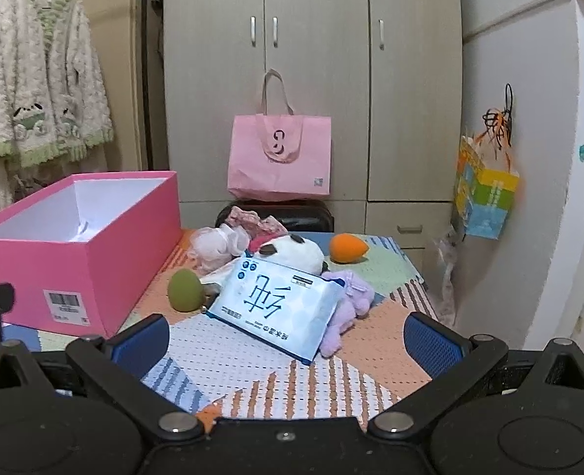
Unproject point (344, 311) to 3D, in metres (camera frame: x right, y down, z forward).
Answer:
(0.051, 0.072, 0.353)

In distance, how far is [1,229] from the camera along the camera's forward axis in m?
0.371

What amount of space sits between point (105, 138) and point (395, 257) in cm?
111.8

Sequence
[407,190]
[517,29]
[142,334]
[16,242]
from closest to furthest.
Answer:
[142,334], [16,242], [517,29], [407,190]

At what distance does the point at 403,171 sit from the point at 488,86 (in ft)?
1.439

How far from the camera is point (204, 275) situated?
18.44 inches

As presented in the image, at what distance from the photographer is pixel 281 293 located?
35.4 centimetres

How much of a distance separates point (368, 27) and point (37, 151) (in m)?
1.151

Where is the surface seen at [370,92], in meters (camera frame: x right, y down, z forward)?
(0.266, -0.488, 1.155)

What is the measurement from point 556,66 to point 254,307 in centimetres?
81.4

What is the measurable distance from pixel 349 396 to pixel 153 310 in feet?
0.787

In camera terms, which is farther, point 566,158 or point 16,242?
point 566,158

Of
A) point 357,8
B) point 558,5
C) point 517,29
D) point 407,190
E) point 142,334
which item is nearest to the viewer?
point 142,334

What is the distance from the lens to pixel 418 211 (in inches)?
51.89

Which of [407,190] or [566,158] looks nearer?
[566,158]

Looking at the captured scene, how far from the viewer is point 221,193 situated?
4.205ft

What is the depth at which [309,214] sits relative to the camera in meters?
1.111

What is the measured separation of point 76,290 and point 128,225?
10.0 cm

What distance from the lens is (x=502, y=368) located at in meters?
0.076

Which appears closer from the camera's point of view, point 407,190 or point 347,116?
point 347,116

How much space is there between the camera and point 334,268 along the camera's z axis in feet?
1.627

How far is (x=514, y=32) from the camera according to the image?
0.766 meters

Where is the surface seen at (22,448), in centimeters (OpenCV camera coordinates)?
(-4.3, 3.4, 3.9)
